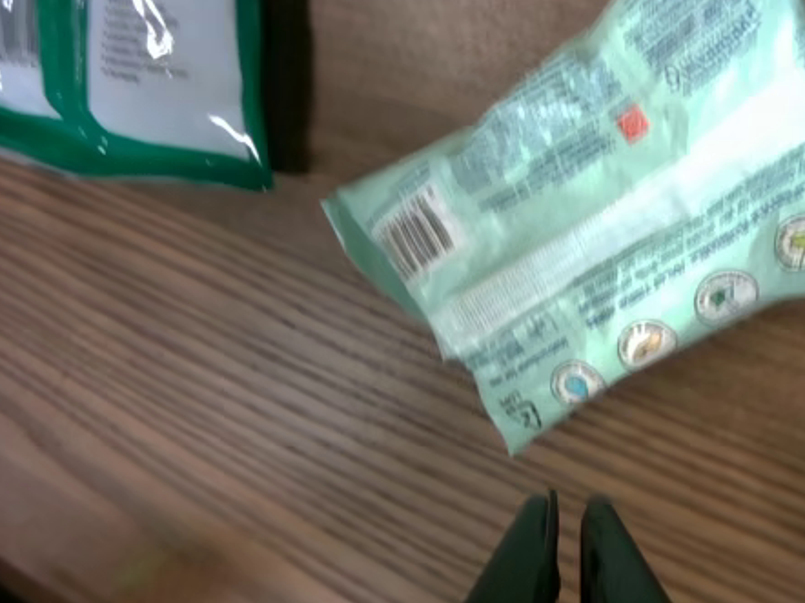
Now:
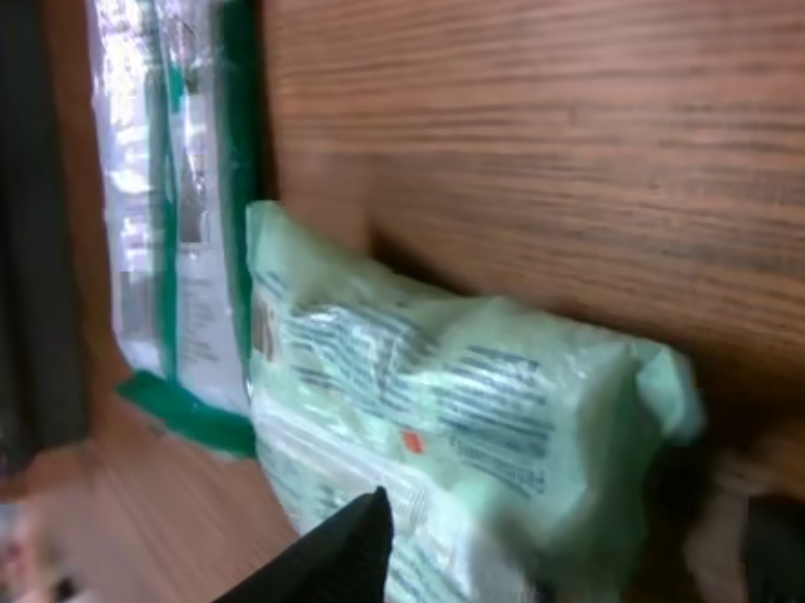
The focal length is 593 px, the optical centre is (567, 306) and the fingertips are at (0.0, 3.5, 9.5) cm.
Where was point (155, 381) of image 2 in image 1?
[24, 117]
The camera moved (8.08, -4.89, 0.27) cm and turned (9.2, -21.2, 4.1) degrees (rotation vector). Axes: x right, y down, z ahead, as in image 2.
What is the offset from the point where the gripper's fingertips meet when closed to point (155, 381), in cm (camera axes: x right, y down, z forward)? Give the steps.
Same point in image 1: (24, 117)
Lens distortion: small
Corrected for the turn = (24, 117) rotated by (-9.2, 21.2, -4.1) degrees = (339, 269)
Shift in x = 339 - 155 = 184 px
Pixels from centre = 339 - 567 = -228 px
Depth = (focal length · move right - pixels from centre · move ahead) / shift = (593 · 8.08 - (-228) · 0.27) / 184 = (4791.44 - (-61.56)) / 184 = 4853 / 184 = 26.4 cm
Right of the camera ≈ -18.6 cm
Down from the camera ≈ 3.4 cm
Offset = (right, down, depth) - fingertips = (-18.6, 3.4, 26.4) - (0.0, 3.5, 9.5) = (-18.6, -0.1, 16.9) cm
Between the fingers? no
